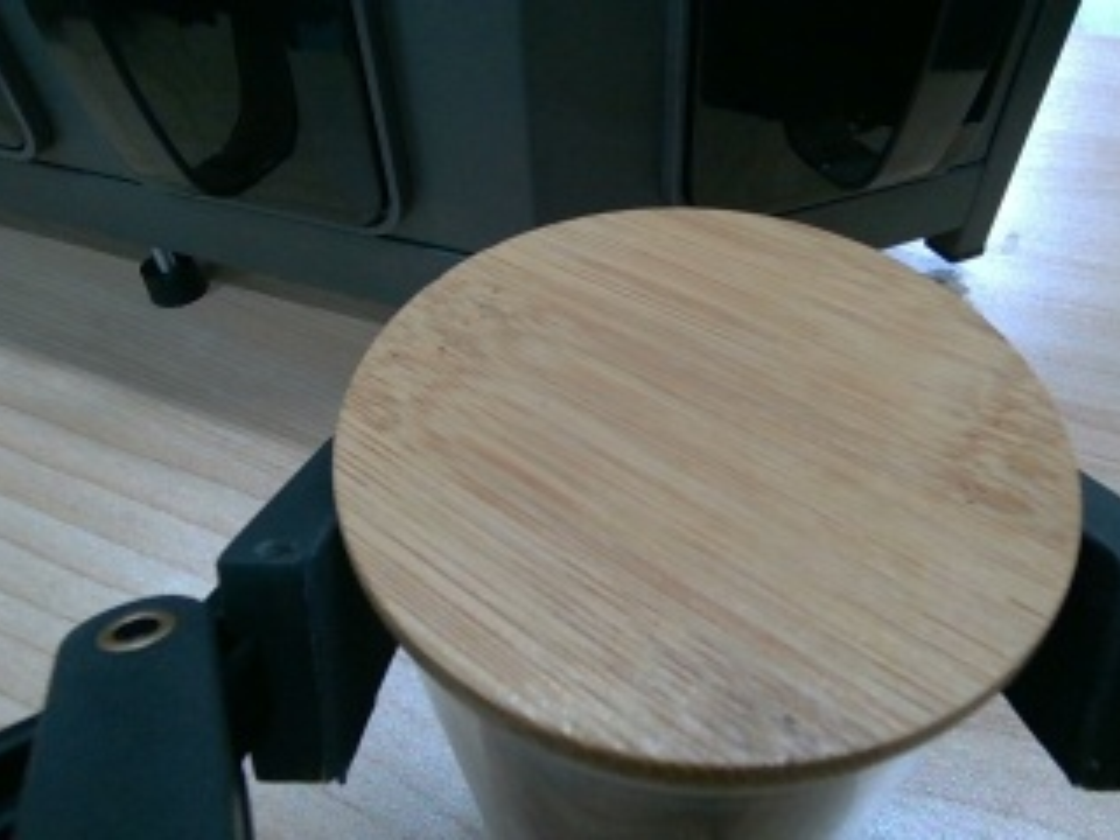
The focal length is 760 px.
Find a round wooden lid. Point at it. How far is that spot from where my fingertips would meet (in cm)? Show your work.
Where the fingertips would meet: at (663, 477), depth ~ 11.2 cm
Round wooden lid: at (712, 477), depth ~ 5.5 cm
Ahead = object depth - fingertip depth = 5.5 - 11.2 = -5.7 cm
Right of the fingertips ~ -0.1 cm
Down from the fingertips ~ -0.4 cm
Total distance = sqrt(ahead**2 + right**2 + down**2) = sqrt((-5.7)**2 + (-0.1)**2 + (-0.4)**2) = 5.7 cm
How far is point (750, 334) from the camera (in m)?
0.066
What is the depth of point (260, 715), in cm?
7.0
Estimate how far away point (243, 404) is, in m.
0.195
